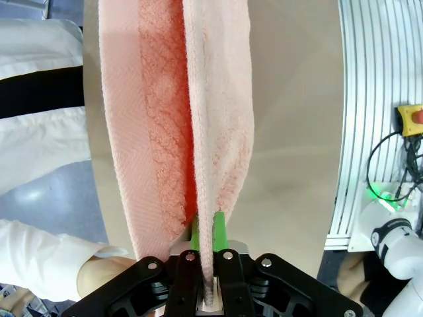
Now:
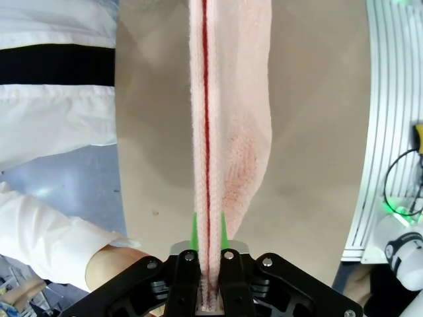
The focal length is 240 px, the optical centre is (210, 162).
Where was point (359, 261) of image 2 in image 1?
[346, 250]
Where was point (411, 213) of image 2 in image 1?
[397, 198]
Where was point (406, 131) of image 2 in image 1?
[388, 113]
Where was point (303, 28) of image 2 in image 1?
[267, 12]
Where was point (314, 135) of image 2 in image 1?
[285, 122]
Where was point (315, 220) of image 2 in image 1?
[293, 210]
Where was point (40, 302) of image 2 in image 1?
[38, 306]
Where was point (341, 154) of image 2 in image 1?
[315, 141]
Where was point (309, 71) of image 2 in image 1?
[276, 56]
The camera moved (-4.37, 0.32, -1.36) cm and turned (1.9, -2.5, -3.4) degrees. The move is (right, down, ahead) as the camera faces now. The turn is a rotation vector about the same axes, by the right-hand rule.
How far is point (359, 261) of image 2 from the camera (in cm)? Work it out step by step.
Match in image 1: (346, 250)
Lens distortion: too large to triangulate
Depth by eye: about 65.3 cm
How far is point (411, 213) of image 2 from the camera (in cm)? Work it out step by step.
Match in image 1: (397, 198)
Lens distortion: too large to triangulate
Depth by eye: about 51.8 cm
